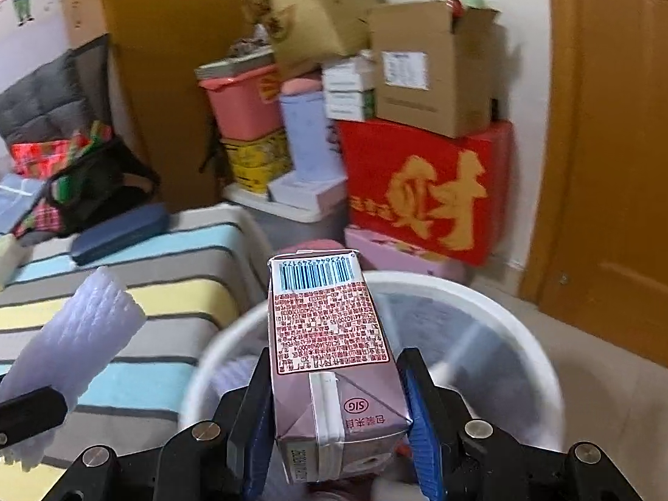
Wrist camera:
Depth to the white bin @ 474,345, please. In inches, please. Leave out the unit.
11
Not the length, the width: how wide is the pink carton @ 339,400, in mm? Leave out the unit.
34
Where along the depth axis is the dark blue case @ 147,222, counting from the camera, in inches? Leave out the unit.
16
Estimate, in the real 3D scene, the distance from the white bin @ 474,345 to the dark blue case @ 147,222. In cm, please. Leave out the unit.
39
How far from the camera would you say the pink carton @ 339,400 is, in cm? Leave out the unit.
9
